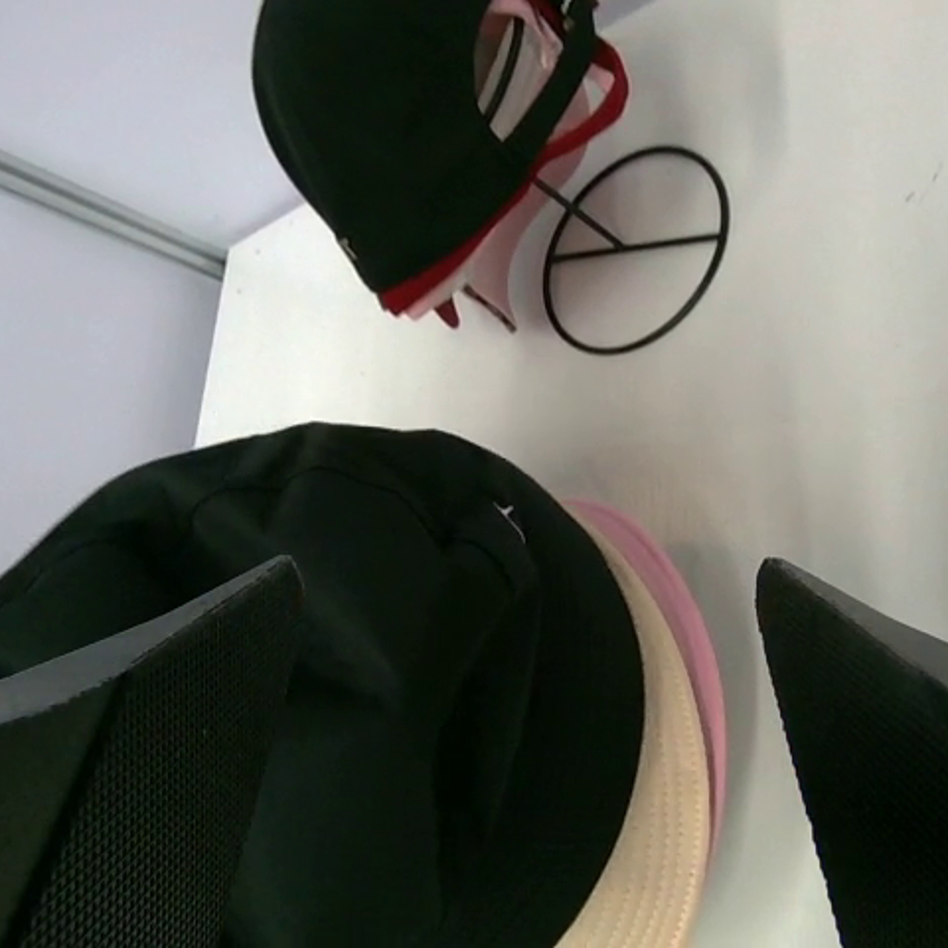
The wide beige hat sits 0.211 metres from the gripper's fingertips.
